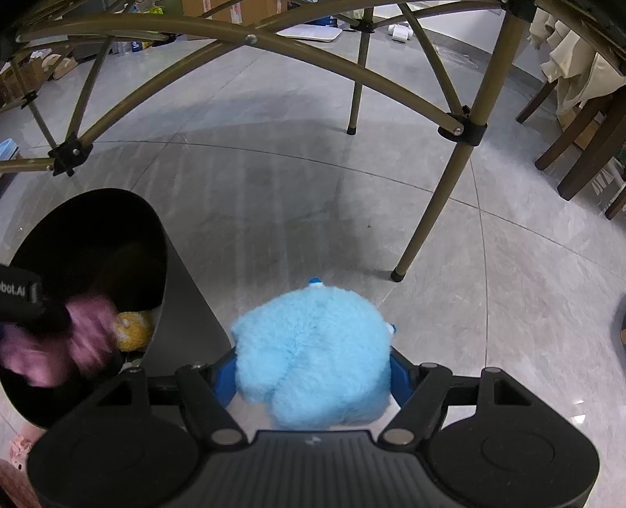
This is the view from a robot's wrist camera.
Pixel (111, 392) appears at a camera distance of 2.5 in.
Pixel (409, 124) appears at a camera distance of 30.6 in.
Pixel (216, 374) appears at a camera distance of 3.8 in.
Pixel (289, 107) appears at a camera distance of 30.7 in.
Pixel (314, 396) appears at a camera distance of 4.0 in.
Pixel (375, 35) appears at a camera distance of 53.7 in.
